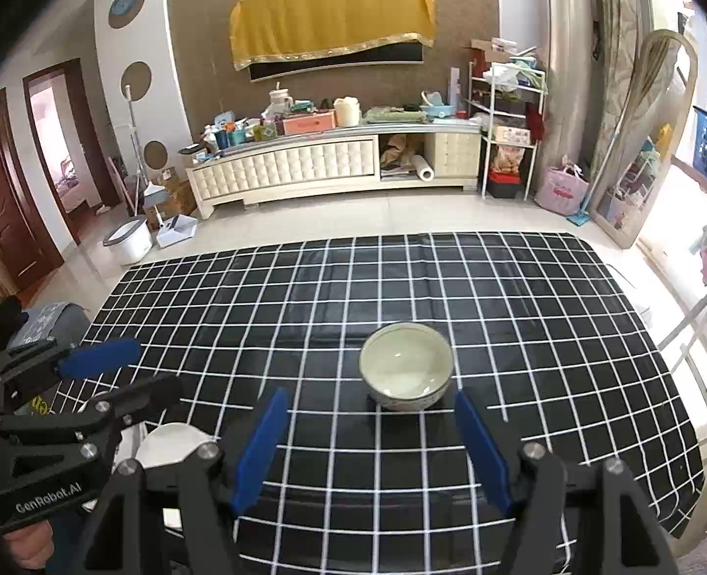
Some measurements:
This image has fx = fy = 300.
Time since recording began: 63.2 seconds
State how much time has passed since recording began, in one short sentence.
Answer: 63.2 seconds have passed since recording began.
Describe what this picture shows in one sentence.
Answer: A pale green bowl sits on a black tablecloth with a white grid pattern, with black and blue gripper parts around it and a cluttered living room behind.
Let me check the distance from point 316,137 to the greenish bowl at 405,365. Tell me briefly.
Answer: Roughly 57.1 inches.
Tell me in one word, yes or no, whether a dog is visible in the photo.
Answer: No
